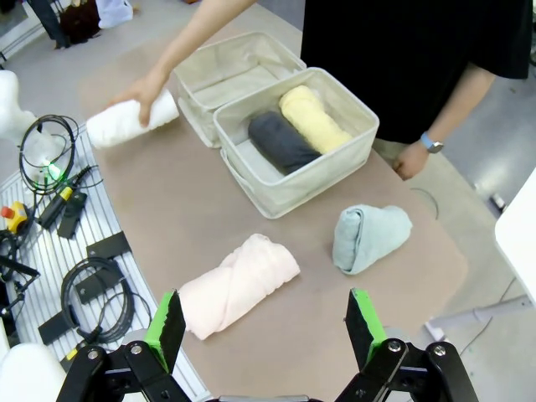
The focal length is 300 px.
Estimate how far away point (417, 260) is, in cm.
58.6
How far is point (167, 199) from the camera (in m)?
0.656
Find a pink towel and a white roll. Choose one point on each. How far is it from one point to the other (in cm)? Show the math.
Pink towel: at (226, 292), depth ≈ 49.5 cm
White roll: at (115, 125), depth ≈ 61.3 cm
Difference across the image ≈ 43.0 cm
Depth difference = 61.3 − 49.5 = 11.8 cm
Straight-line distance = √(difference across the image² + depth difference²) = √(43.0² + 11.8²) = 44.6 cm
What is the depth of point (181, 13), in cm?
252.3
